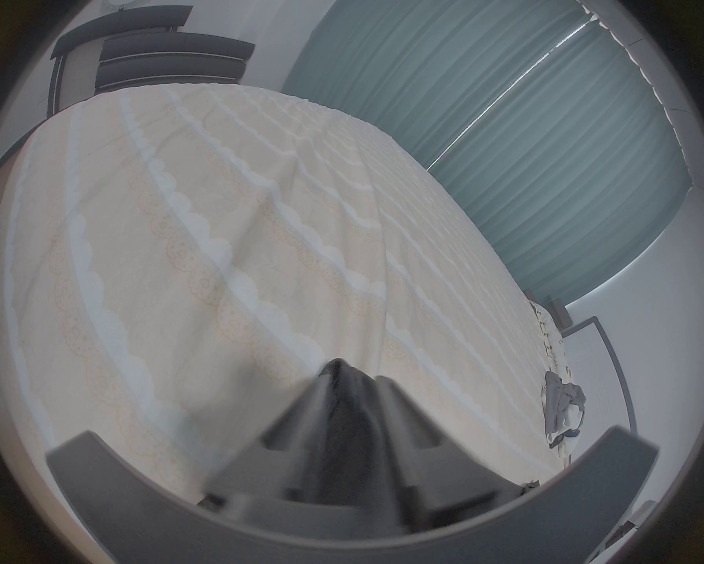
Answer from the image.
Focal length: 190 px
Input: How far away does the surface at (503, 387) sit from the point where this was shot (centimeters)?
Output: 23.9
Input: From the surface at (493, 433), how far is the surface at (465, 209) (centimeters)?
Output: 145.9
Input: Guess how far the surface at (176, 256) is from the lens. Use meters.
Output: 0.089
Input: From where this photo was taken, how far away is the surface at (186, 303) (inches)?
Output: 3.2
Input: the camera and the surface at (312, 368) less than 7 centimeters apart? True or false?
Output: False.
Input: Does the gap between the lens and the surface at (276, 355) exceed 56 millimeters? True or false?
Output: True.
